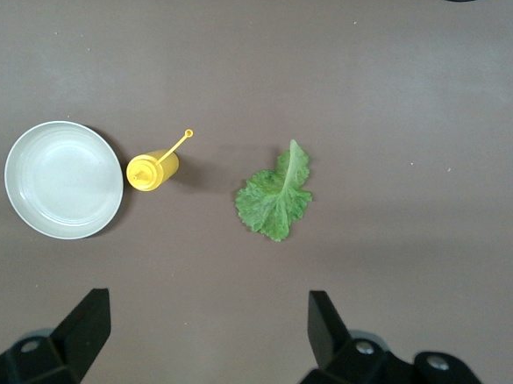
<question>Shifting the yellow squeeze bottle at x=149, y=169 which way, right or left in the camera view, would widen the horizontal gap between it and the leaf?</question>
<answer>left</answer>
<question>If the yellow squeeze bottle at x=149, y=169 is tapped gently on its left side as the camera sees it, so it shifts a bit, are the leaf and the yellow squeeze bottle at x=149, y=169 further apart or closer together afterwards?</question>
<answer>closer together</answer>
